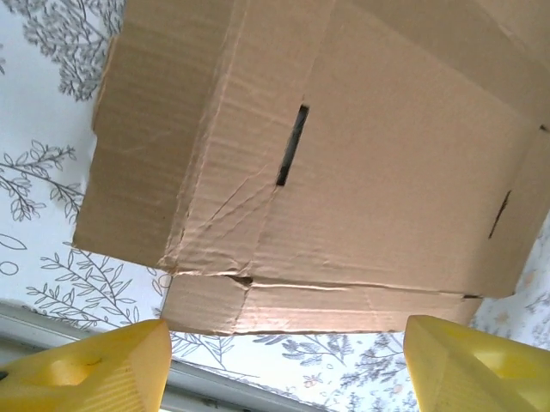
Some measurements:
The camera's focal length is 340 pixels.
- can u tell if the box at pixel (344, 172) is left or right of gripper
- Right.
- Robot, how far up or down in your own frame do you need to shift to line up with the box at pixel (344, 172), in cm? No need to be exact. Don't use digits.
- Up by one centimetre.
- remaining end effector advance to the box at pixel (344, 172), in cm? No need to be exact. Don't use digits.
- Ten centimetres.
